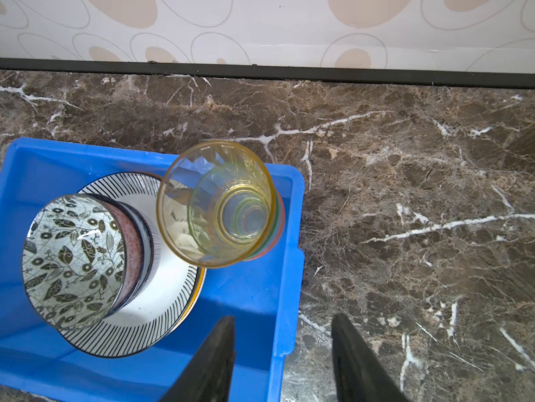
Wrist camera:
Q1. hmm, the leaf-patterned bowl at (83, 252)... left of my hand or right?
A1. left

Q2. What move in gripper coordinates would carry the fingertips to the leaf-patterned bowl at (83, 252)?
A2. 22.2 centimeters left; 7.6 centimeters down; 14.1 centimeters forward.

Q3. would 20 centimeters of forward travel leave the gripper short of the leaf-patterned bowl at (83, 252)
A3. No.

